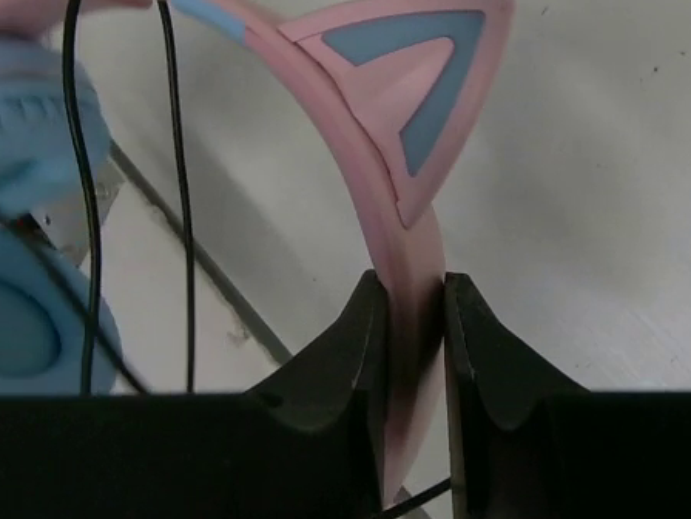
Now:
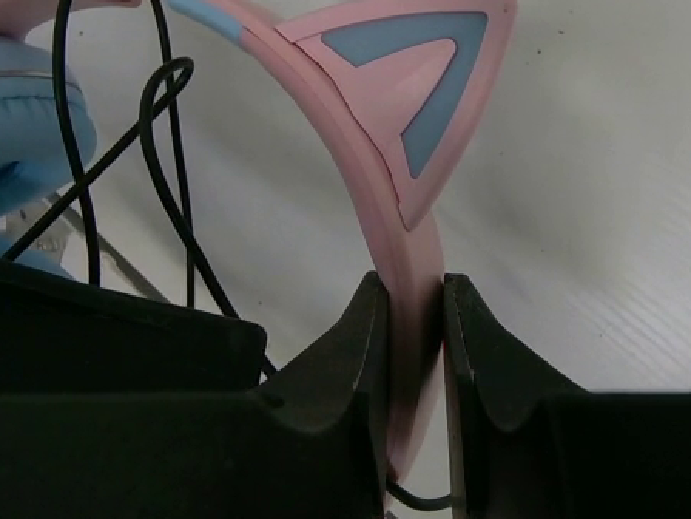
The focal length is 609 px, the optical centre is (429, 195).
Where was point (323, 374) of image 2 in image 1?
on the gripper
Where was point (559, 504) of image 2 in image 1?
on the gripper
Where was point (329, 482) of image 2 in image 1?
on the gripper
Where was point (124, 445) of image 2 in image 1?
on the gripper
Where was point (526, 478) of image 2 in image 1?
on the gripper
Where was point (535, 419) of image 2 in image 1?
on the gripper
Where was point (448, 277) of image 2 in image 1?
on the gripper
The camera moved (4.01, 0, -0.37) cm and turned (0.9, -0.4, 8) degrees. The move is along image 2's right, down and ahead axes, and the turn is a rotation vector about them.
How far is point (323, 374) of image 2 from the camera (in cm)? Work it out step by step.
Same point in image 1: it moves with the camera, so can't triangulate
Estimated depth ≈ 8.5 cm
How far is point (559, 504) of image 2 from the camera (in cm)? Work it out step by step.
Same point in image 1: it moves with the camera, so can't triangulate
Estimated depth ≈ 3.8 cm
